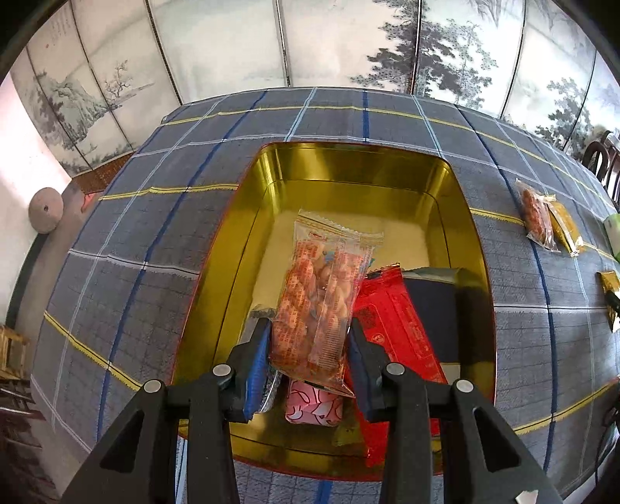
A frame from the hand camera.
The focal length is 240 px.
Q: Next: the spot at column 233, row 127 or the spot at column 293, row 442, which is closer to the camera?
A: spot at column 293, row 442
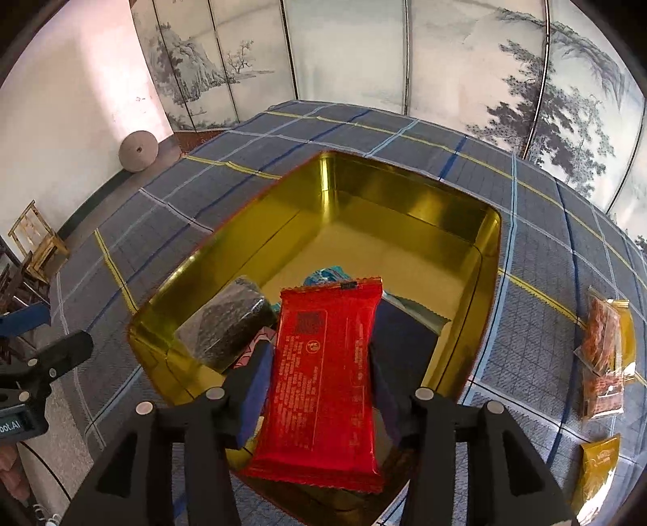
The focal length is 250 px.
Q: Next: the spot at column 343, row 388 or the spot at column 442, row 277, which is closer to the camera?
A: spot at column 343, row 388
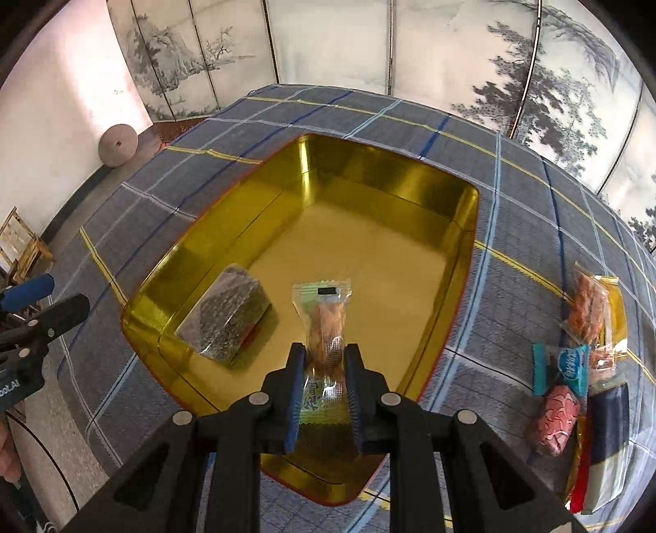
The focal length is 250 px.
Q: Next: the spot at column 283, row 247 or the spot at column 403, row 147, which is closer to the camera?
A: spot at column 283, row 247
